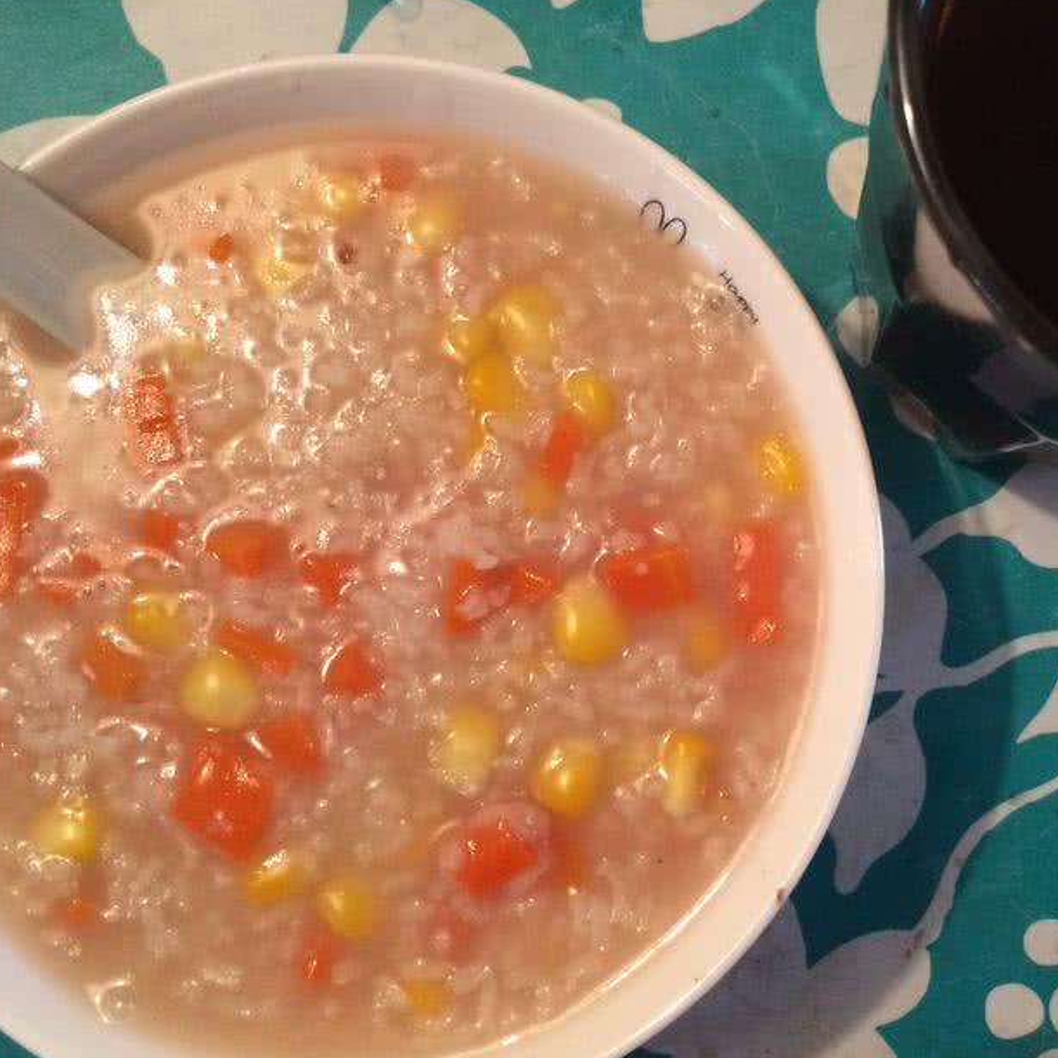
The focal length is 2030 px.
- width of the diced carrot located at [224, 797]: 0.5 inches
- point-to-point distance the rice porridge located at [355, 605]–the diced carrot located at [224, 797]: 1.1 inches
